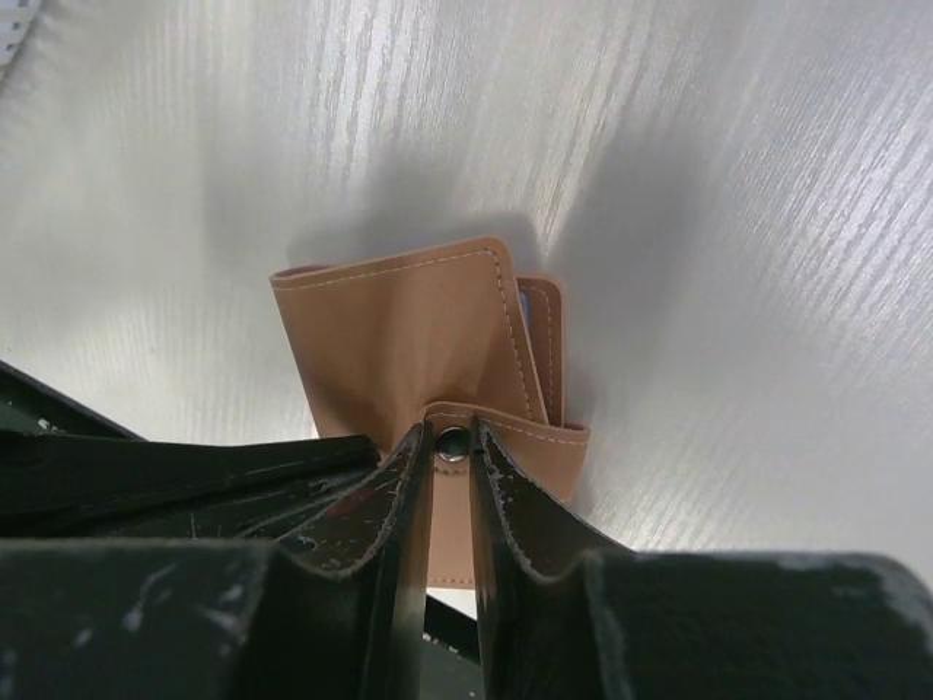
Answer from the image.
how far do the fingers have to go forward to get to the card holder seen at (406, 339)
Answer in inches. -> About 0.7 inches along the axis.
Determine the left-right offset of the card holder seen at (406, 339) from the fingertips. Answer in inches. -> Roughly 0.5 inches left for the card holder seen at (406, 339).
Can you tell how far the metal snap seen at (452, 445) is from the camera? Answer in inches. -> Around 6.1 inches.
